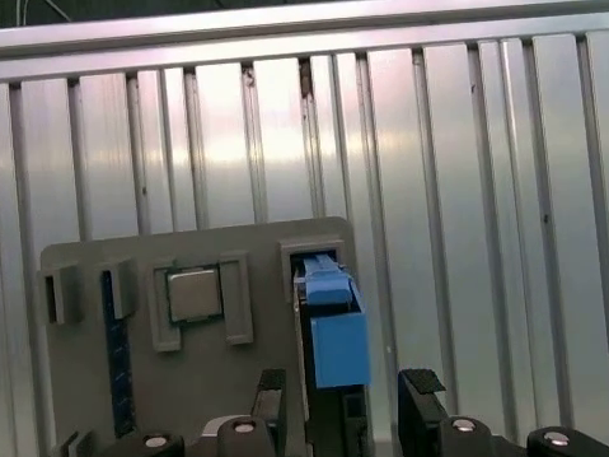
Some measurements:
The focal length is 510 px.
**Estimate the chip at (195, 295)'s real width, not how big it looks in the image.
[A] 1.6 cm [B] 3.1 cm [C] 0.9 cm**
[B]

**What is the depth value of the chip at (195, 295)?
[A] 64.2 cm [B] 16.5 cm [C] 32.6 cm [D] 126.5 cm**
[C]

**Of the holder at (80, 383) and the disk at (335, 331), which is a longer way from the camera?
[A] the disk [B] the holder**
[B]

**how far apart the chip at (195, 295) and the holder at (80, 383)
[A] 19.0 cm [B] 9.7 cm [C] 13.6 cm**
[B]

